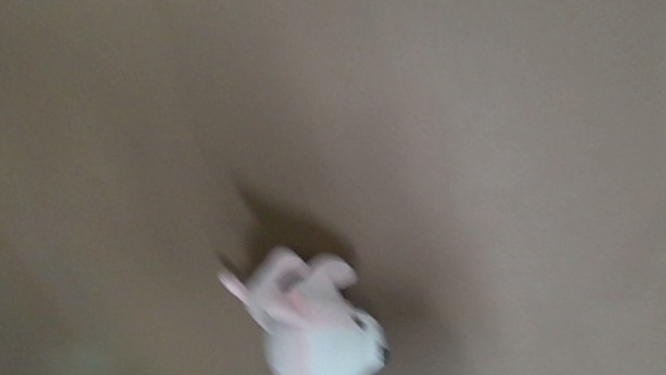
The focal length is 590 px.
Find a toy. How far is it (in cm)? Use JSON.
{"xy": [326, 345], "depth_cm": 65.7}
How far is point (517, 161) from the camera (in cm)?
61.1
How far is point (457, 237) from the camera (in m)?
0.657
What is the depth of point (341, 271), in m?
0.662
